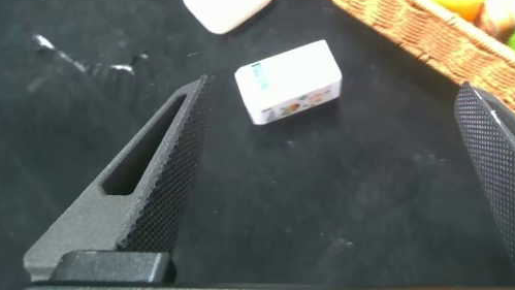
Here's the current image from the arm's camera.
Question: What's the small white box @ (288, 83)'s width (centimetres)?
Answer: roughly 5.2 centimetres

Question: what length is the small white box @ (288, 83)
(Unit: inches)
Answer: roughly 3.3 inches

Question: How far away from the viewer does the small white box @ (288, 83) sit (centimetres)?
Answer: roughly 27.5 centimetres

